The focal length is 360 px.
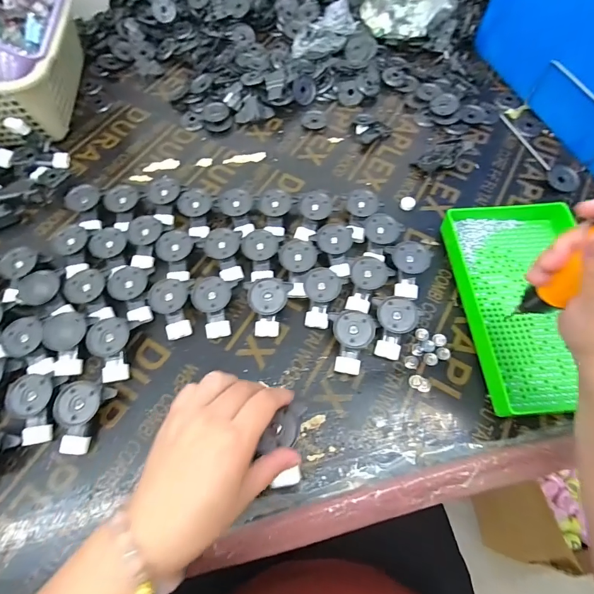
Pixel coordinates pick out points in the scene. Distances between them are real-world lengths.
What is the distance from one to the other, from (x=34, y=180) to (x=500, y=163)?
0.671m

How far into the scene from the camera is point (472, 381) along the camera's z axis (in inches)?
15.15

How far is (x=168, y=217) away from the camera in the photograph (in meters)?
0.478

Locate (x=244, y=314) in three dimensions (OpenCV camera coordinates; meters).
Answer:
(-0.062, 0.021, 0.428)

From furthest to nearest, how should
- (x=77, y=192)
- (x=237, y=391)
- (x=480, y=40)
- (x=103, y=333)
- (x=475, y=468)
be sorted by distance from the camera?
1. (x=480, y=40)
2. (x=77, y=192)
3. (x=103, y=333)
4. (x=475, y=468)
5. (x=237, y=391)

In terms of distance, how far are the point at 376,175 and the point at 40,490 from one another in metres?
0.538

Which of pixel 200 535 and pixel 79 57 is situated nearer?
pixel 200 535

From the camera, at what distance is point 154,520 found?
0.229 metres

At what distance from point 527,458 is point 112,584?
0.361 m

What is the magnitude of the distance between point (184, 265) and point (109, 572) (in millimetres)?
307

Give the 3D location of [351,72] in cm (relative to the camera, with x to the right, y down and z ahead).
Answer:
(9.0, -37.0, 59.1)

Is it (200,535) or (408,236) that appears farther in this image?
(408,236)

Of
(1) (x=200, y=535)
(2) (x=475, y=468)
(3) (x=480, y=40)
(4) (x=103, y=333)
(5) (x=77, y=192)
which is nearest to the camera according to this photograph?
(1) (x=200, y=535)

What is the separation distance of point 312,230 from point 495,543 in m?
1.002

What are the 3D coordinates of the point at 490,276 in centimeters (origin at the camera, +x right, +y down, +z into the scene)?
(23.2, -2.5, 43.0)

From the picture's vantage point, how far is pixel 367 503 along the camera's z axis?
1.084ft

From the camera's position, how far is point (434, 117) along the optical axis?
22.17 inches

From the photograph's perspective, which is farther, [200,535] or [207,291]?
[207,291]

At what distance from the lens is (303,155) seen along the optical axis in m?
0.543

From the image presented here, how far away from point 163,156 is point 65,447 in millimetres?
413

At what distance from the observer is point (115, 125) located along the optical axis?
1.888 feet

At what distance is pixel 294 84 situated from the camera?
22.64 inches

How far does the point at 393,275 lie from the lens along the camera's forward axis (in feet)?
1.416
